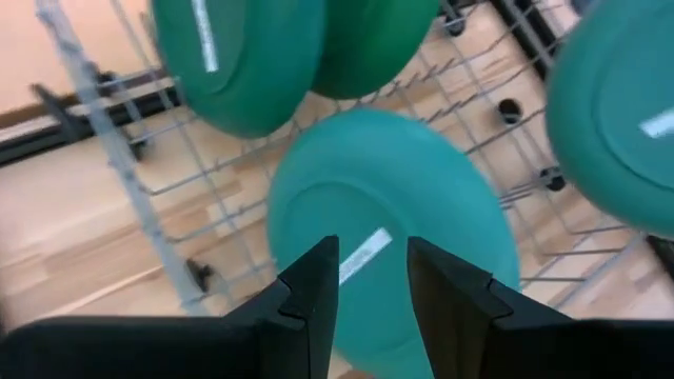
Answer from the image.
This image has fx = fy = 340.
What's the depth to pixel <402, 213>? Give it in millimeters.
232 mm.
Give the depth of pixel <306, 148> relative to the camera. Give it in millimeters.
280 mm.
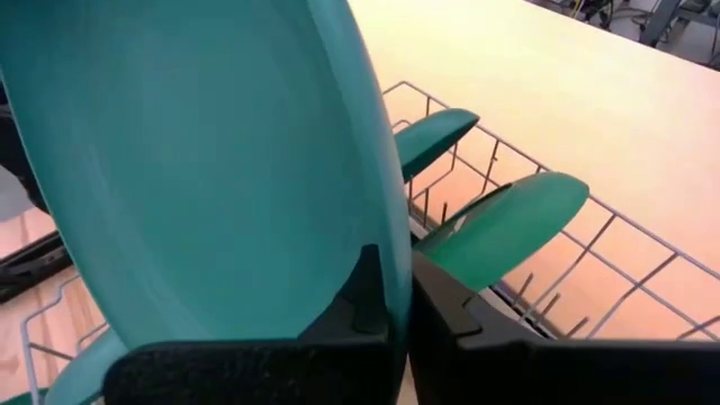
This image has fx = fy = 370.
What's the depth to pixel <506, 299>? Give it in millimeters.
502 mm.
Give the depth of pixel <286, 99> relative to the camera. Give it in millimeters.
120 mm.
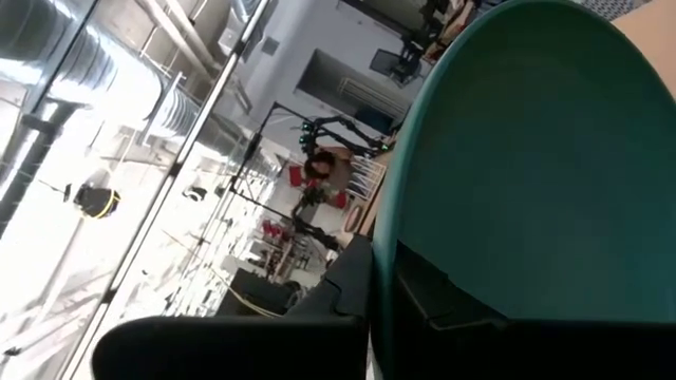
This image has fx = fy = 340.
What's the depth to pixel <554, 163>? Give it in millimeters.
155 mm.
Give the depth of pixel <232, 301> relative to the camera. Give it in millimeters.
2469 mm.
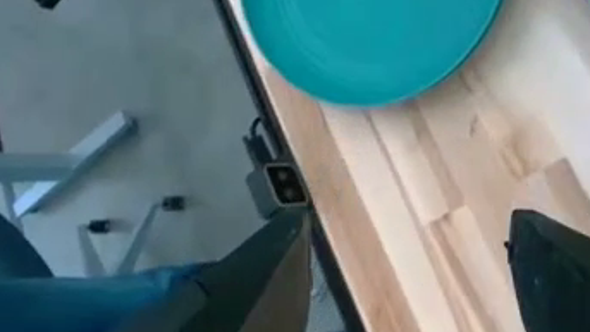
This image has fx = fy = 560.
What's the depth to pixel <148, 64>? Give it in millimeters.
1840 mm.
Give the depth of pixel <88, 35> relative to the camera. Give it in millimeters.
2034 mm.
